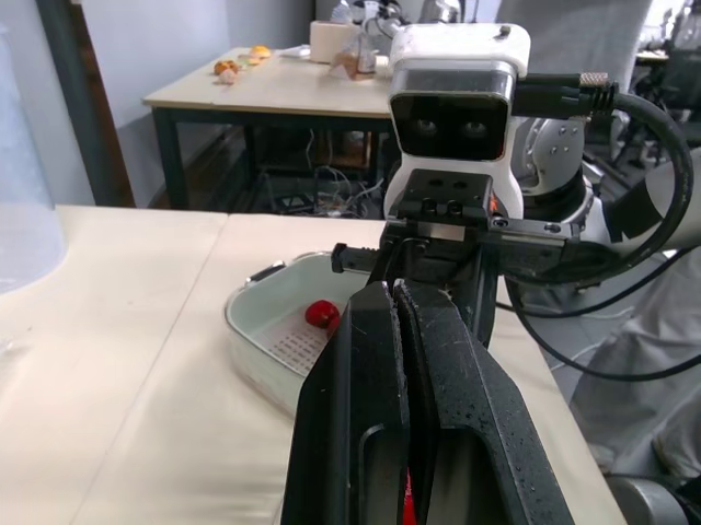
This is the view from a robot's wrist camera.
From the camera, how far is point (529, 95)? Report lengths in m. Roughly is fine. Around 0.14 meters.
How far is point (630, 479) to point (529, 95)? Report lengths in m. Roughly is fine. I'd say 0.47 meters.
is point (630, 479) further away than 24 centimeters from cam Yes
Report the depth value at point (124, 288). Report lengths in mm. It's 504 millimeters away.
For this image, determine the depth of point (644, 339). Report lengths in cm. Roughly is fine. The depth is 89 centimeters.
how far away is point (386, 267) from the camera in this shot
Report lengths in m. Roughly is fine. Point (386, 267) sits about 0.17 meters away.
